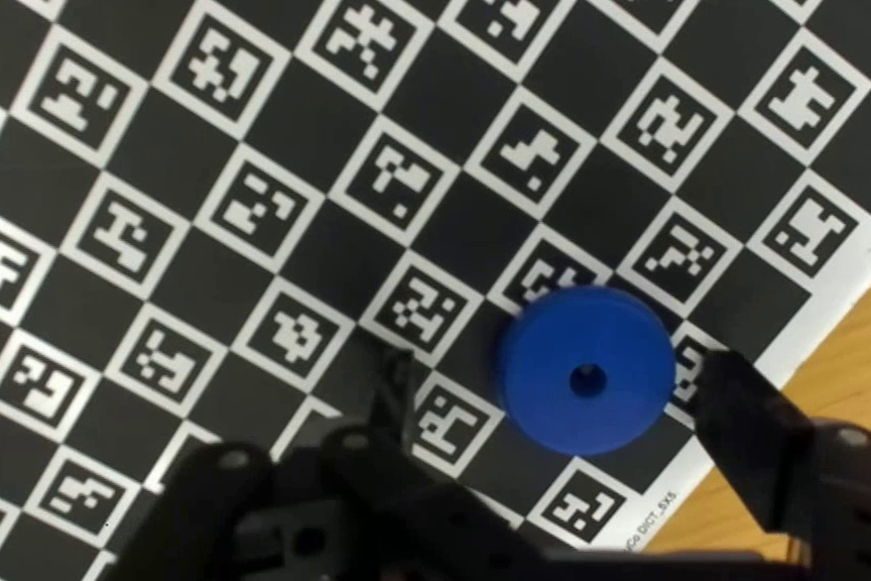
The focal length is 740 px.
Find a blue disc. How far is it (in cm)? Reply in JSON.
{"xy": [586, 349], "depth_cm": 15.3}
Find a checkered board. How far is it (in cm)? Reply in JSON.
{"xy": [218, 164], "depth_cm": 14.9}
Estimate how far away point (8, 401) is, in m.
0.162
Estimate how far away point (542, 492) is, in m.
0.174
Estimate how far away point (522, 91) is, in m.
0.147
